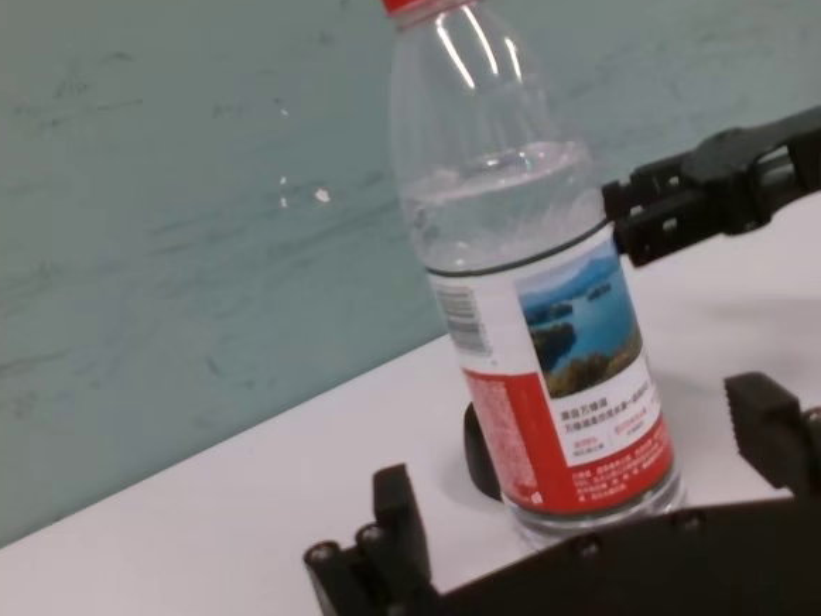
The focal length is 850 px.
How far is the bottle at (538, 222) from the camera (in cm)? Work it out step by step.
Real size: about 5.9 cm
Edges: (420, 256), (602, 204)
Apparent size = sqrt((602 - 420)^2 + (256 - 204)^2) = 189 px
Depth = focal length * real size / apparent size = 850 * 5.9 / 189 = 26.5 cm
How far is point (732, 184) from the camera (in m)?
0.318
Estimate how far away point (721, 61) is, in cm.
66.9
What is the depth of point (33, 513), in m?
0.507
